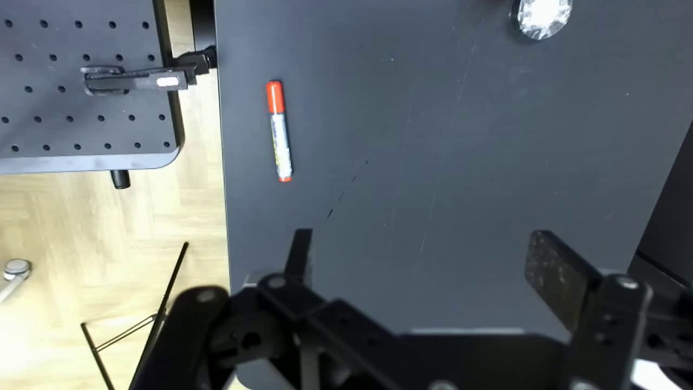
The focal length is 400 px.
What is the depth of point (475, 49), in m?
0.52
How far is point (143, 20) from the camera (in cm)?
38.7
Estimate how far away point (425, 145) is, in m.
0.56
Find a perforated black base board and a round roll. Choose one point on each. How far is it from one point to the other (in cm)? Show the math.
Perforated black base board: pixel (82, 103), depth ≈ 40.6 cm
Round roll: pixel (543, 18), depth ≈ 49.1 cm
Gap in the image plane ≈ 52.8 cm
Depth gap = 49.1 - 40.6 = 8.5 cm
Straight-line distance = √(gap in the image plane² + depth gap²) = √(52.8² + 8.5²) = 53.5 cm
